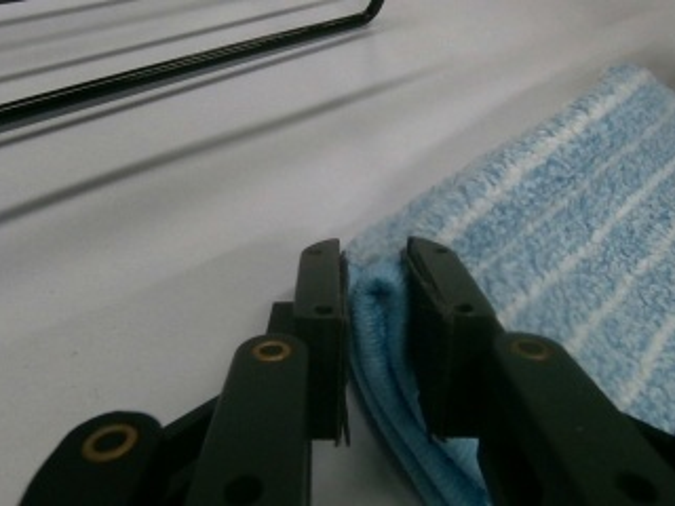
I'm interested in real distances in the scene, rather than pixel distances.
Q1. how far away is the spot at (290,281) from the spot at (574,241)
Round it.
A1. Roughly 7 centimetres in a straight line.

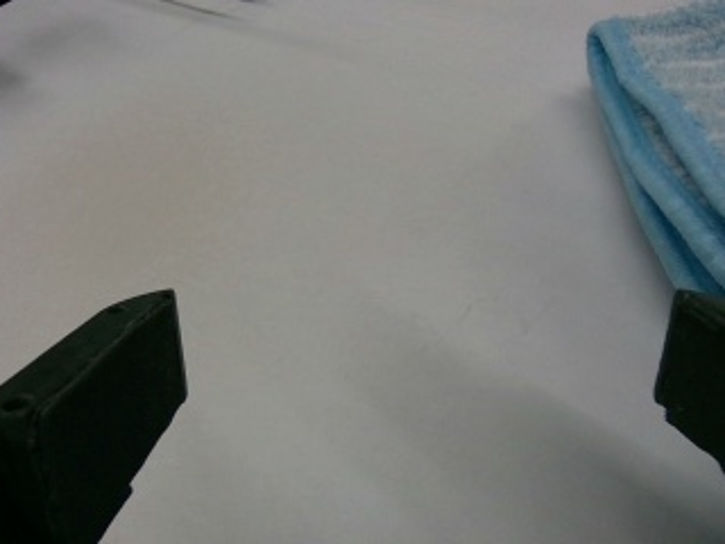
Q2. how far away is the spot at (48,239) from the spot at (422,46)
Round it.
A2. Roughly 21 centimetres in a straight line.

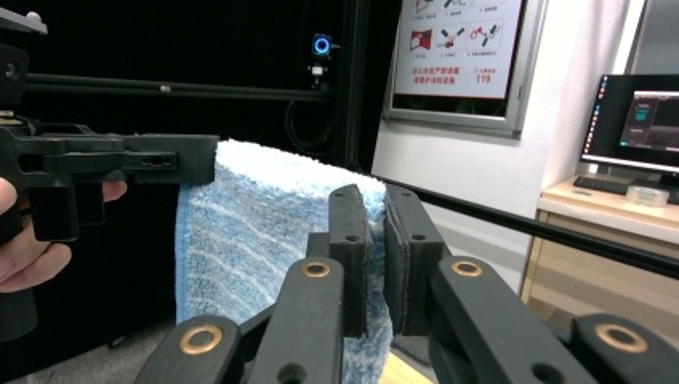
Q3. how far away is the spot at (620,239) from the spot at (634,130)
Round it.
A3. Roughly 52 centimetres in a straight line.

